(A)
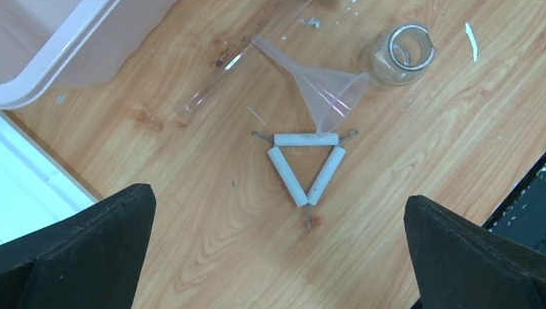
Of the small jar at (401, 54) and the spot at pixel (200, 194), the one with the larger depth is the spot at pixel (200, 194).
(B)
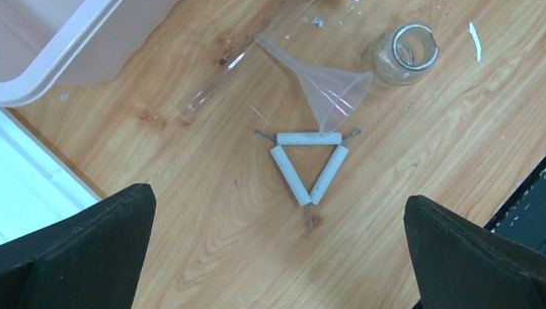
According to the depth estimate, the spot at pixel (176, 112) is fifteen inches from the camera.
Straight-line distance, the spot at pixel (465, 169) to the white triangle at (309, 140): five inches.
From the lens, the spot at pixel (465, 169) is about fifteen inches away.
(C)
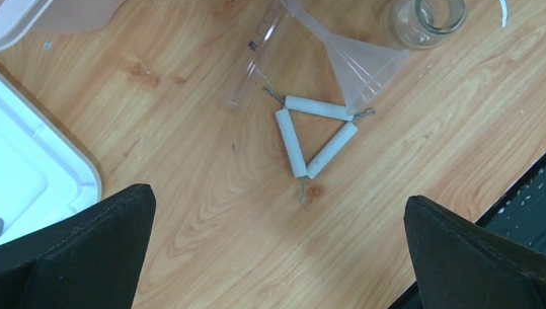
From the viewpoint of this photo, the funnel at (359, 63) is thirteen inches away.
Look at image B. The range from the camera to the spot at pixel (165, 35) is fifteen inches.
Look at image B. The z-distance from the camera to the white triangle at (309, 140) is fifteen inches.
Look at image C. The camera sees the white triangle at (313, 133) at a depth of fourteen inches.
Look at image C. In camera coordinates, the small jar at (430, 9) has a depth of ten inches.
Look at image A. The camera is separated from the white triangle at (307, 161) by fifteen inches.
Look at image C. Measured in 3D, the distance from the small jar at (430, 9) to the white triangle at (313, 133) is five inches.
